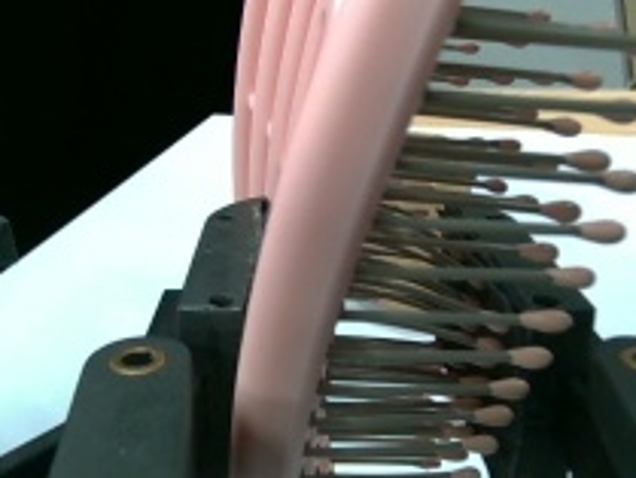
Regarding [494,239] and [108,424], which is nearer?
[108,424]

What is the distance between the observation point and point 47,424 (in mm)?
394

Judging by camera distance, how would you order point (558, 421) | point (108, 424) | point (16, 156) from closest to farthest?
1. point (108, 424)
2. point (558, 421)
3. point (16, 156)

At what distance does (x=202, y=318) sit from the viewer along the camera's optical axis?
7.7 centimetres

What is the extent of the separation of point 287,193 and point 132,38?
1.620 meters

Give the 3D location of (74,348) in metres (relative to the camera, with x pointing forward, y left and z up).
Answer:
(0.451, 0.167, -0.075)

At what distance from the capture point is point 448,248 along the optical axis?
81 millimetres

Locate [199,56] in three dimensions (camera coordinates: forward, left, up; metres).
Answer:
(1.700, 0.310, 0.477)

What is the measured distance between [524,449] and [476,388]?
0.039ft

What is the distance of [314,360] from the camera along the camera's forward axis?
0.206ft

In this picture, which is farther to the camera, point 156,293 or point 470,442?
point 156,293

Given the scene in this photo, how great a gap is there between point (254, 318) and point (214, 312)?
0.055ft

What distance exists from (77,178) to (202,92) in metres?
0.421

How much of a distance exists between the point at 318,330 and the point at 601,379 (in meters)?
0.034

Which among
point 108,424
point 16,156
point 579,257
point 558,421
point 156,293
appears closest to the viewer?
point 108,424

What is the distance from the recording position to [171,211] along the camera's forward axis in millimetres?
568

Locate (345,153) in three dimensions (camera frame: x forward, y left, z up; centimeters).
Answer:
(5.4, -0.2, 0.7)

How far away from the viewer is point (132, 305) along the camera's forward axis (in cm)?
46.8

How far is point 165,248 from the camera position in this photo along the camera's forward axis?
1.699 ft

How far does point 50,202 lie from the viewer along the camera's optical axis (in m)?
1.486

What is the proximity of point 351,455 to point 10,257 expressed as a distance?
0.880 feet

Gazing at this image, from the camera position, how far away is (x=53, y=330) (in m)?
0.476

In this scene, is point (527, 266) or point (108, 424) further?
point (527, 266)
